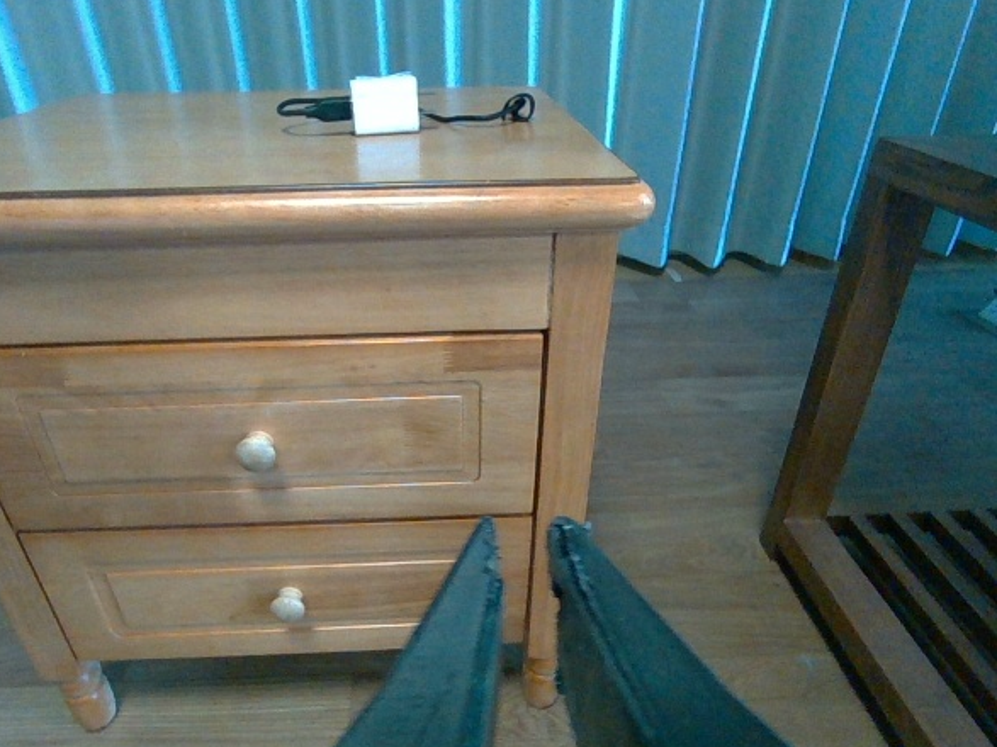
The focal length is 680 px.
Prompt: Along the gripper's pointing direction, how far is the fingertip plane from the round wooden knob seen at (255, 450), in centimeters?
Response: 27.3 centimeters in the pointing direction.

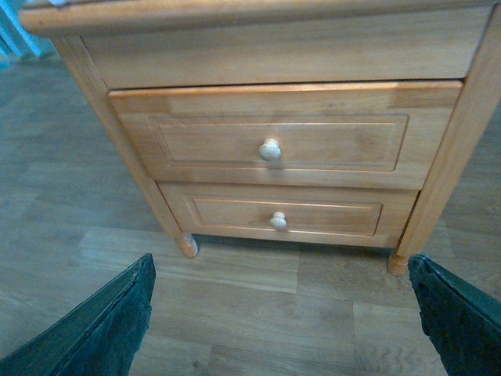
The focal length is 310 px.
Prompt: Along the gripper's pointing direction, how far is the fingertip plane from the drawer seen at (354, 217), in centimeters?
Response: 30.9 centimeters in the pointing direction.

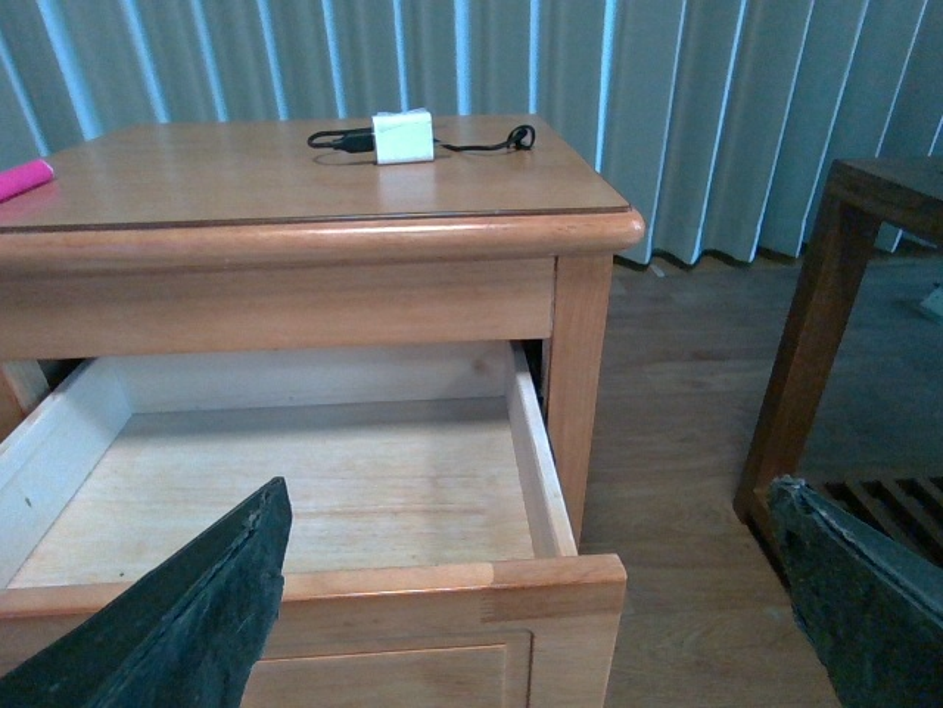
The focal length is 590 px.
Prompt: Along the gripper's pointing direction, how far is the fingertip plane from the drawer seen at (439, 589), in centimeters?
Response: 8.2 centimeters in the pointing direction.

